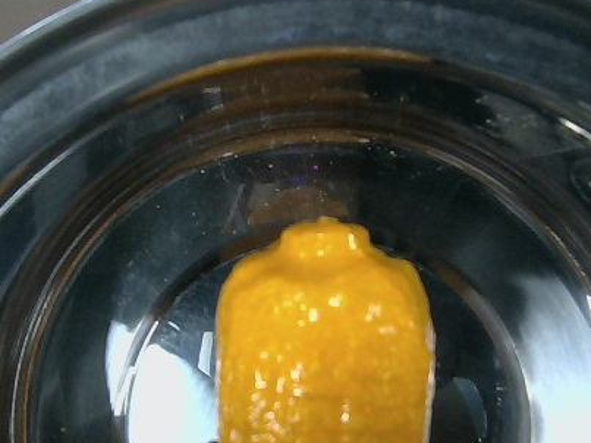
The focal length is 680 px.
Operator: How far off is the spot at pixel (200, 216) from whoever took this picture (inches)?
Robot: Approx. 8.4 inches
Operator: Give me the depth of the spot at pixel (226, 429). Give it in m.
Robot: Approx. 0.134 metres
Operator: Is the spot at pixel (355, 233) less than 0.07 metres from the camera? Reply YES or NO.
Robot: NO
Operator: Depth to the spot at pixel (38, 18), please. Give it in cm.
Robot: Approx. 25.5 centimetres
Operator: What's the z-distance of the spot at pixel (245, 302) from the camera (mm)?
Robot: Approx. 137 millimetres
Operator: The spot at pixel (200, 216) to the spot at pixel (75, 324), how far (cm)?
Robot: Approx. 5.1 centimetres
